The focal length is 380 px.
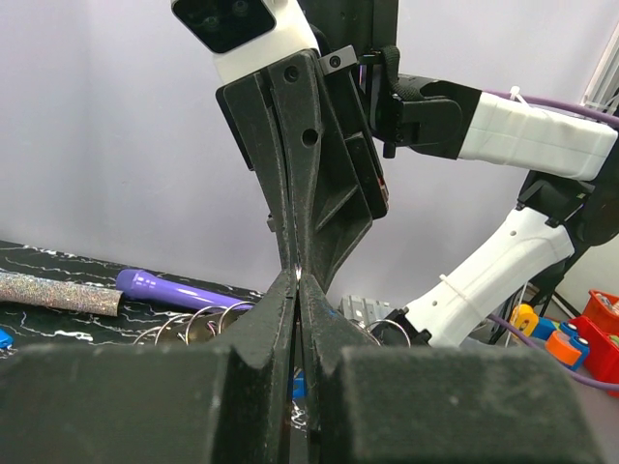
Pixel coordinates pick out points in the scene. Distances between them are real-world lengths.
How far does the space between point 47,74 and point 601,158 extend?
0.773 meters

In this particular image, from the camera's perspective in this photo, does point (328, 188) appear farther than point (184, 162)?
No

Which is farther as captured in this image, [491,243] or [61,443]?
[491,243]

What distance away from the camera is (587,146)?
1.174 feet

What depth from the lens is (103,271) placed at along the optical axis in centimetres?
67.9

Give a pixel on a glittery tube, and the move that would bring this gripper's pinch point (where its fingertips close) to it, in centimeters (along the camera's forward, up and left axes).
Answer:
(57,293), offset (39.8, -6.7, 35.6)

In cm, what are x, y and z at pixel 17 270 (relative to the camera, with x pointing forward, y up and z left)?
(62.7, -5.9, 47.6)

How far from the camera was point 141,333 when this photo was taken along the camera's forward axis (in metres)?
0.552

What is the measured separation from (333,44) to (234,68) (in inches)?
3.23

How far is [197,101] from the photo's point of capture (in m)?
0.610

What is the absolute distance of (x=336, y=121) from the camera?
0.647 feet

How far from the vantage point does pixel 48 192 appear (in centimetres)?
69.6

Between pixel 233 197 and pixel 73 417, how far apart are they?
0.658 m

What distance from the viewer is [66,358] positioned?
0.108 feet

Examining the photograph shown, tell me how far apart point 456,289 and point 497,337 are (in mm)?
383

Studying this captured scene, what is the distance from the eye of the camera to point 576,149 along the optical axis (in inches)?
14.07

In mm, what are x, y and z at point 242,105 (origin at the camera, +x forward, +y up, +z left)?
(195, 67, 31)

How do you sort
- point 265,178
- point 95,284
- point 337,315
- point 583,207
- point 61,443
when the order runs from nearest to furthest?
point 61,443 < point 337,315 < point 265,178 < point 583,207 < point 95,284

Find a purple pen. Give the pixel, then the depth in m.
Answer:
(174, 287), 0.620 m
